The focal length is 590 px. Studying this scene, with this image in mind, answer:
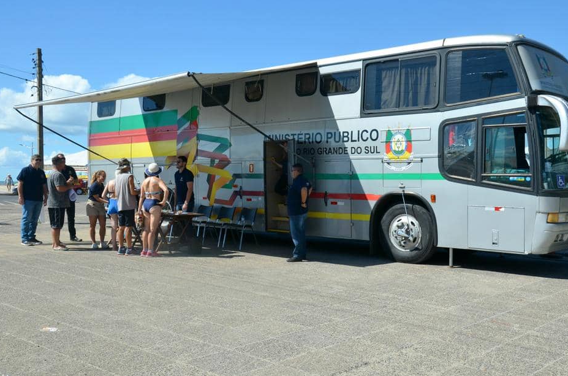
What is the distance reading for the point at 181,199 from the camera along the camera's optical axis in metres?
12.8

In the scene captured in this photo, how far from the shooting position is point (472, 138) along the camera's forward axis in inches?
374

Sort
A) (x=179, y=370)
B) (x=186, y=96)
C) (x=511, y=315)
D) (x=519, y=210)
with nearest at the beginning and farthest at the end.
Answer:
(x=179, y=370) → (x=511, y=315) → (x=519, y=210) → (x=186, y=96)

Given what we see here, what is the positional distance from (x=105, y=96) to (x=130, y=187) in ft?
10.3

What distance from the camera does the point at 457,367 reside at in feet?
15.8

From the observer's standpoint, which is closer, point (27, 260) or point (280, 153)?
point (27, 260)

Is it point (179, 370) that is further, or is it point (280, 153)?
point (280, 153)

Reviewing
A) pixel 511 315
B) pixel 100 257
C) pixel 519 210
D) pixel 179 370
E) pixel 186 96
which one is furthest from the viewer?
pixel 186 96

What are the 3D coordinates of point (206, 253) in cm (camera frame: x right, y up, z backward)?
(-160, -133, -1216)

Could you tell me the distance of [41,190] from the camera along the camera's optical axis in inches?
497

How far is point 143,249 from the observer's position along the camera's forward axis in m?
11.5

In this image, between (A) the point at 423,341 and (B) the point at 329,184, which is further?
(B) the point at 329,184

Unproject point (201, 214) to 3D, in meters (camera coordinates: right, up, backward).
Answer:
(-1.67, -0.55, -12.02)

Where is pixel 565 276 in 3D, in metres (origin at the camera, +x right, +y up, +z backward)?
(4.46, -1.40, -9.30)

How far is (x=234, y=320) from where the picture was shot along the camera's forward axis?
20.8ft

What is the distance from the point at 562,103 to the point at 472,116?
1.41 metres

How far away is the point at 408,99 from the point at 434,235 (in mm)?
2387

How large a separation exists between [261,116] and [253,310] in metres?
6.48

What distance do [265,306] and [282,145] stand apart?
5379mm

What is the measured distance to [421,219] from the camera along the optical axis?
401 inches

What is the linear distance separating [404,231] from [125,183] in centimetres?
535

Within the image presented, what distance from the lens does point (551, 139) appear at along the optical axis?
8893 mm

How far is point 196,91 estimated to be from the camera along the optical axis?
13957mm
